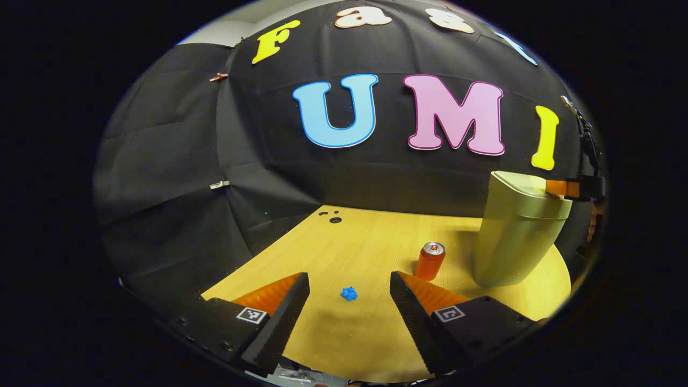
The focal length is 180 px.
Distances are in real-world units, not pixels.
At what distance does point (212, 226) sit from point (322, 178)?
1.986ft

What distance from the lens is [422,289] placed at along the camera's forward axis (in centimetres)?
10.9

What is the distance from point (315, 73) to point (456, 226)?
881mm

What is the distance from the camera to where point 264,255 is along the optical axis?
0.518 m

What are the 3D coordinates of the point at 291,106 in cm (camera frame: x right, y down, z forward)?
(-21.6, -43.6, 58.5)

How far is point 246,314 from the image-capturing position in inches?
2.53

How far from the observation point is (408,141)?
53.1 centimetres

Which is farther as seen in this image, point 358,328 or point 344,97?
point 344,97

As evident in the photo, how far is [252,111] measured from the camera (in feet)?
2.118

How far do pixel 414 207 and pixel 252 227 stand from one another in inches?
32.10

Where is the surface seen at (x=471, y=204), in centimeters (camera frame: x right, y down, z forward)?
(52.4, 2.1, 57.4)

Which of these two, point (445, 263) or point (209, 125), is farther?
point (209, 125)

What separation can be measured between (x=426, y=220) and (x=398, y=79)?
0.627 metres

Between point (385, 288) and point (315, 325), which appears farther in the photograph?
point (385, 288)

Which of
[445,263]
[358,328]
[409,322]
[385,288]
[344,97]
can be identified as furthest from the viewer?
[344,97]

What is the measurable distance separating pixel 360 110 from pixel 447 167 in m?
0.385

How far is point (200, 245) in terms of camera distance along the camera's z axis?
582mm

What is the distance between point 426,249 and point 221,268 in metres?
0.945

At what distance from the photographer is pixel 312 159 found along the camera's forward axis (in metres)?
0.705

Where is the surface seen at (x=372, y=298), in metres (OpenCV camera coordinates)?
(0.066, 0.264, 0.344)

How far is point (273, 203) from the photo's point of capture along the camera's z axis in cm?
85.6

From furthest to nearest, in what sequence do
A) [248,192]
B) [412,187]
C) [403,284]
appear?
[248,192], [412,187], [403,284]

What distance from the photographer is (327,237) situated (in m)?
0.614
